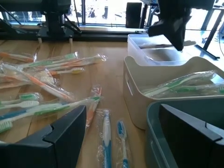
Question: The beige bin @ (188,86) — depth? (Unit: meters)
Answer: 0.30 meters.

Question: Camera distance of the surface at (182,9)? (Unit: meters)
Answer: 0.32 meters.

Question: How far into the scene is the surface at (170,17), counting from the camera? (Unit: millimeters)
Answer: 330 millimeters.

